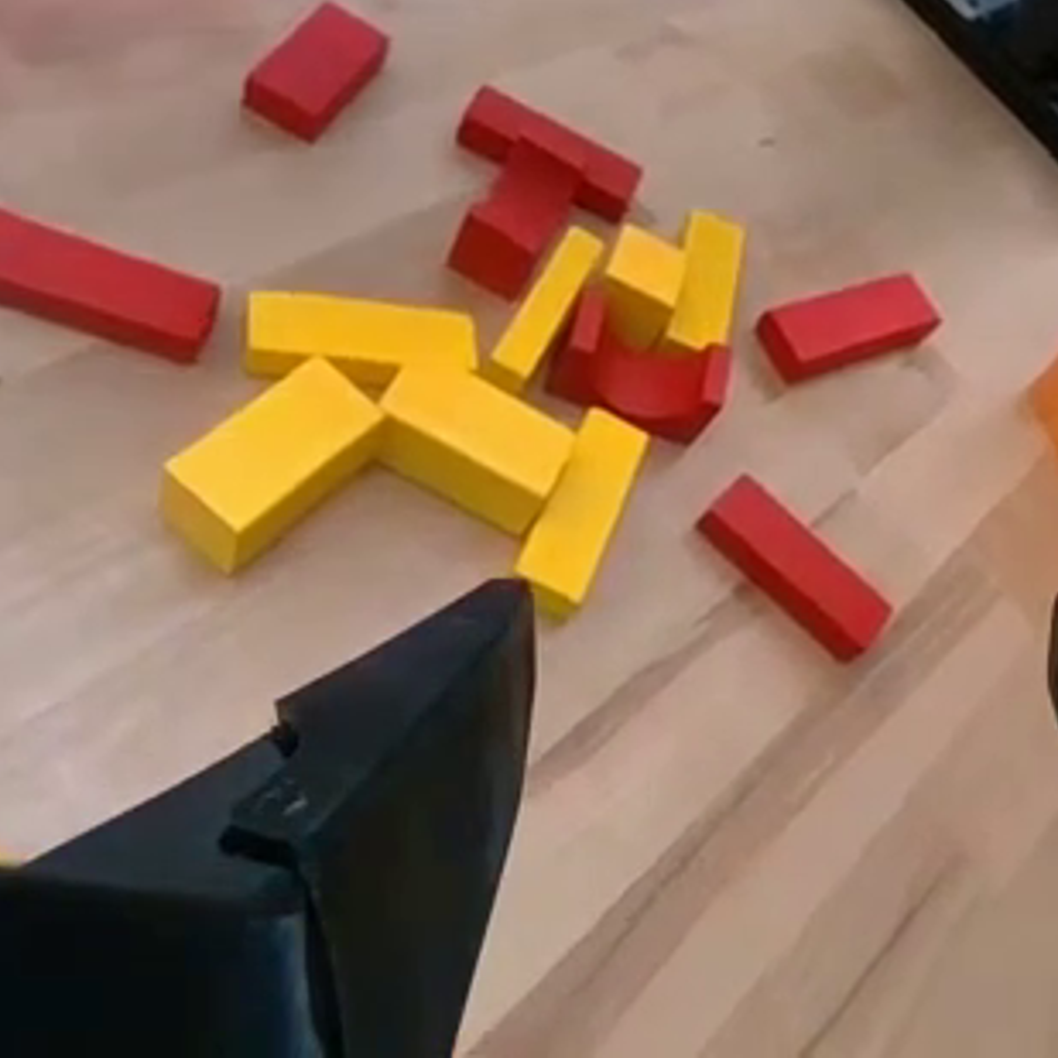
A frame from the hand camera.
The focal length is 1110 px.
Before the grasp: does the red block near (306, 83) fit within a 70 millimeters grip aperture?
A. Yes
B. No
A.

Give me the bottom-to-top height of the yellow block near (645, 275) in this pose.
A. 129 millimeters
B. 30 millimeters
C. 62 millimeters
B.

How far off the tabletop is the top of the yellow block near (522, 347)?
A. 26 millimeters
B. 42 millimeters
A.

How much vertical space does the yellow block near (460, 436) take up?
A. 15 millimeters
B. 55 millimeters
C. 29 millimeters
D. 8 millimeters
C.

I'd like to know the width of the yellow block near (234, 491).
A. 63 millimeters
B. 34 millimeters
B.

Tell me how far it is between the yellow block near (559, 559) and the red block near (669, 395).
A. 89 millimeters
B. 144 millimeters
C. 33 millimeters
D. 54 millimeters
A.

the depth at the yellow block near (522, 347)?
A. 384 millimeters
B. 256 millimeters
A.

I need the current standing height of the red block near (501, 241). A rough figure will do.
21 millimeters

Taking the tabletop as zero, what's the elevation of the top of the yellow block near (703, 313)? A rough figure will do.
17 millimeters

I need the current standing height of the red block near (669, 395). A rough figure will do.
20 millimeters

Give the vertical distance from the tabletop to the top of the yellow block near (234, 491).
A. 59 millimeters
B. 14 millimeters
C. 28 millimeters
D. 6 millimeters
C.

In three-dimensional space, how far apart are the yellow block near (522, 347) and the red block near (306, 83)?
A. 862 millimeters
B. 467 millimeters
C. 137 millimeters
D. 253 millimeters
C.

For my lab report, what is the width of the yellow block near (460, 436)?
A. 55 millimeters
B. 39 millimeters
B.

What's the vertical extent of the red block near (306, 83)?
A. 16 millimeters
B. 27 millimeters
A.

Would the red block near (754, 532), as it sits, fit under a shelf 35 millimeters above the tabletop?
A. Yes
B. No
A.

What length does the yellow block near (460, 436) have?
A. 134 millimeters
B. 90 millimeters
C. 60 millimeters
C.

